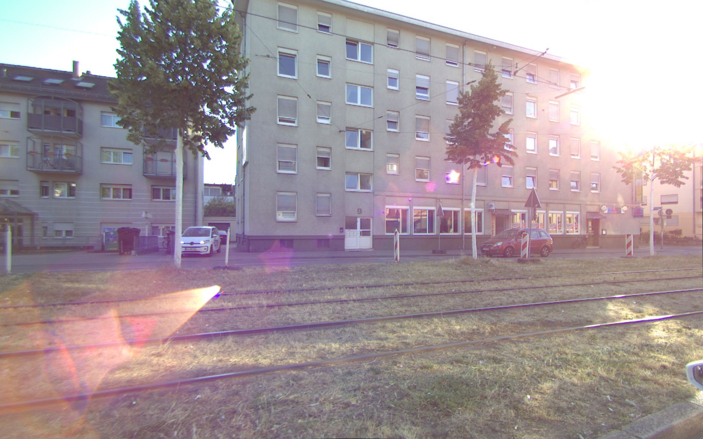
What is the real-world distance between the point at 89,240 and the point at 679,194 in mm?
66848

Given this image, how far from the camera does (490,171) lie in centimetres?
2698

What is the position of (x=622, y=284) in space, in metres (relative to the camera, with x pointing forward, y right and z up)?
(9.25, 6.89, -1.54)

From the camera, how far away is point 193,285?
8200mm

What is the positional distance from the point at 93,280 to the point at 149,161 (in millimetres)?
26637

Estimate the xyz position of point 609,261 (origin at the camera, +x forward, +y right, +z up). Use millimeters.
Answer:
(14744, 10451, -1561)

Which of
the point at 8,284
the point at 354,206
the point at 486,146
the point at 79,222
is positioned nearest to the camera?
the point at 8,284

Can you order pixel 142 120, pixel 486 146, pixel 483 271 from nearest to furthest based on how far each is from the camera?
pixel 142 120 < pixel 483 271 < pixel 486 146

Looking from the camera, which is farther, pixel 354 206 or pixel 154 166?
pixel 154 166

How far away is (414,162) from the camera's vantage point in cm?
2454

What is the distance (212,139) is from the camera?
1090cm

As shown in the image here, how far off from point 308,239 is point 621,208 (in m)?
29.4

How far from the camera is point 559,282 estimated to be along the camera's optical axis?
30.4 ft

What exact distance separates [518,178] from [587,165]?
320 inches

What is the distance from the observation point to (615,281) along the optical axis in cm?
983

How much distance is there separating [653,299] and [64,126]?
3662cm

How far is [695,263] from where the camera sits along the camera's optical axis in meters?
14.8

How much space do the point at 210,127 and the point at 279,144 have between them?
11.6 meters

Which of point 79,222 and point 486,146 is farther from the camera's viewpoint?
point 79,222

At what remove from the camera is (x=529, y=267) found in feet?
41.5

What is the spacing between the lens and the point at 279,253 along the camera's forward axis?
1819 centimetres

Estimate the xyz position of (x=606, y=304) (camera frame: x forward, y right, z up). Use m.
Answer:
(6.70, 4.69, -1.48)

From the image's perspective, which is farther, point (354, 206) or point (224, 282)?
point (354, 206)
